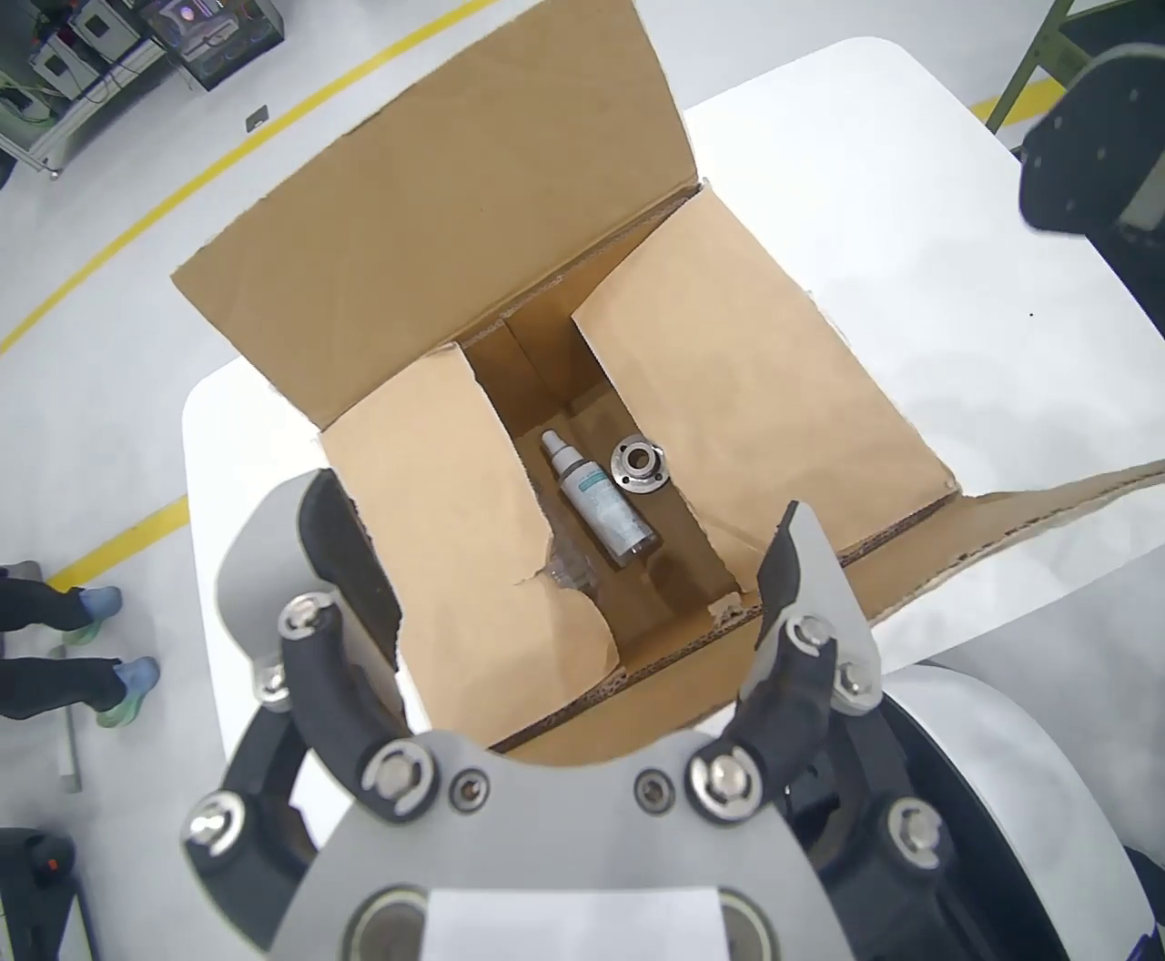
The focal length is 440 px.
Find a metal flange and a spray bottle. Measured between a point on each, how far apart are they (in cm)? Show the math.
Metal flange: at (639, 460), depth ≈ 39.2 cm
Spray bottle: at (594, 496), depth ≈ 36.8 cm
Difference in the image plane ≈ 5.2 cm
Depth difference = 39.2 - 36.8 = 2.4 cm
Total distance = √(difference in the image plane² + depth difference²) = √(5.2² + 2.4²) = 5.7 cm
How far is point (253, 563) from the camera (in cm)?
8.2
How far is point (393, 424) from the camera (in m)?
0.284
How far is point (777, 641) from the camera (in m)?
0.081
